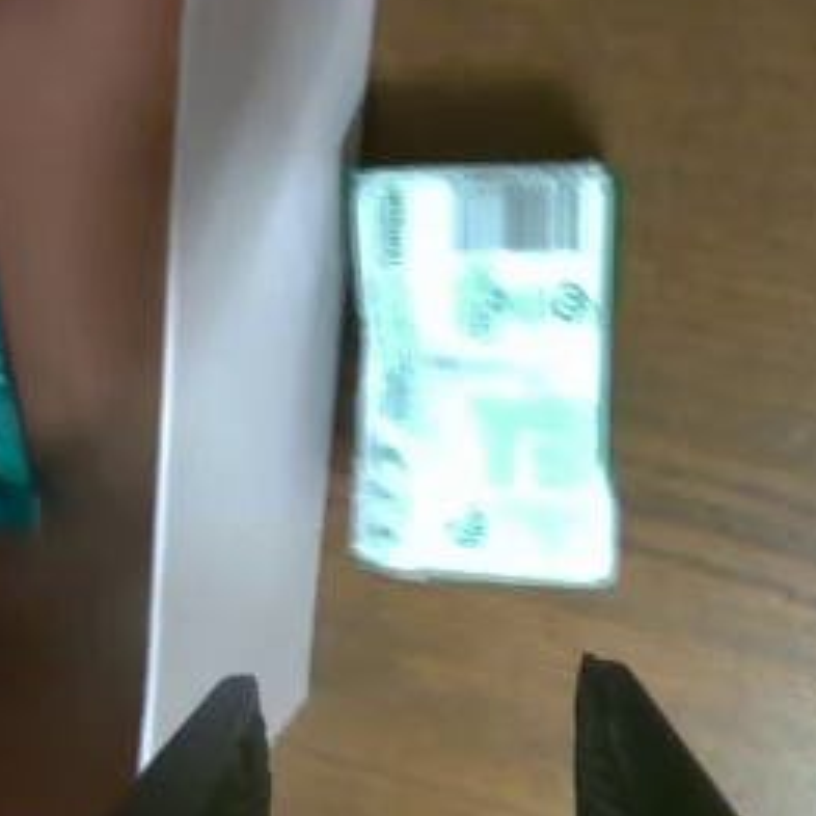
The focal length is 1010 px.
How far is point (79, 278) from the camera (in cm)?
26.2
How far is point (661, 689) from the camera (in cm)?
23.8
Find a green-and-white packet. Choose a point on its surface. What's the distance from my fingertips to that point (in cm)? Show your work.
Where the fingertips would meet: pixel (378, 729), depth ~ 9.5 cm
Green-and-white packet: pixel (484, 238), depth ~ 20.3 cm
Ahead = object depth - fingertip depth = 20.3 - 9.5 = 10.8 cm
Right of the fingertips ~ 2.1 cm
Down from the fingertips ~ -5.9 cm
Straight-line distance = sqrt(ahead**2 + right**2 + down**2) = sqrt(10.8**2 + 2.1**2 + (-5.9)**2) = 12.5 cm
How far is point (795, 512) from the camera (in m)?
0.224
